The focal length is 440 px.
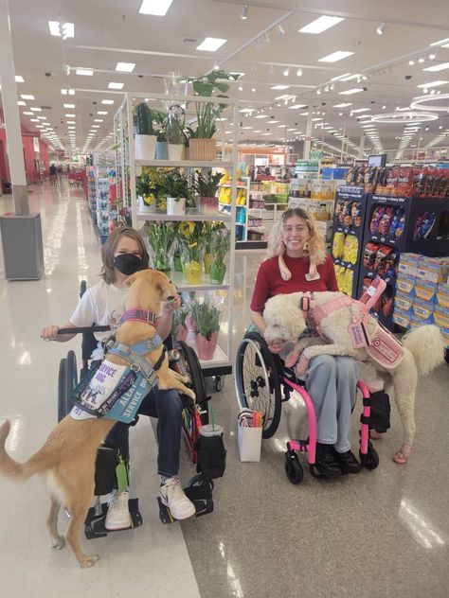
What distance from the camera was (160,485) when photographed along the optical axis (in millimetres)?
2029

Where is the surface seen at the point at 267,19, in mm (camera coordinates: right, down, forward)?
(734, -4765, 7410)

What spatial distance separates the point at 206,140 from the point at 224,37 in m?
6.67

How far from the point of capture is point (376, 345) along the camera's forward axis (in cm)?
228

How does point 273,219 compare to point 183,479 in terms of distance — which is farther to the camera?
point 273,219

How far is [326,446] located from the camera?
2338 mm

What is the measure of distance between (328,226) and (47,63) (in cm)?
926

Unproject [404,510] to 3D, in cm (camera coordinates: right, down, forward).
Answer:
(88, 103, 212)

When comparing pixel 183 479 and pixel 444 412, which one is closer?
pixel 183 479

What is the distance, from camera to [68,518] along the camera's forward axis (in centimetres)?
202

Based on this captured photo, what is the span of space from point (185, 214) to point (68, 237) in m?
7.87

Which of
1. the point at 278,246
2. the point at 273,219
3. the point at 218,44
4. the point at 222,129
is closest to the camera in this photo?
the point at 278,246

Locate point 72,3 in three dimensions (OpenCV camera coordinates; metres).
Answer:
(-2.37, -4.61, 6.77)

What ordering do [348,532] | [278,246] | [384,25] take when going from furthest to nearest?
[384,25]
[278,246]
[348,532]

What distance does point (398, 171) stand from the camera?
4180mm

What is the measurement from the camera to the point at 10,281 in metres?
6.05

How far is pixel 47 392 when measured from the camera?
123 inches

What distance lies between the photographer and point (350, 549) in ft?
6.22

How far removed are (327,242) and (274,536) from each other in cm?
399

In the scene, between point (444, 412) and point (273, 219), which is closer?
point (444, 412)

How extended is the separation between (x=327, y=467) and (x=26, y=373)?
7.79ft

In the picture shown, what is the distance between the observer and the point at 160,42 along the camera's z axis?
867 cm

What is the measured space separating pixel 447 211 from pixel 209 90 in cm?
256
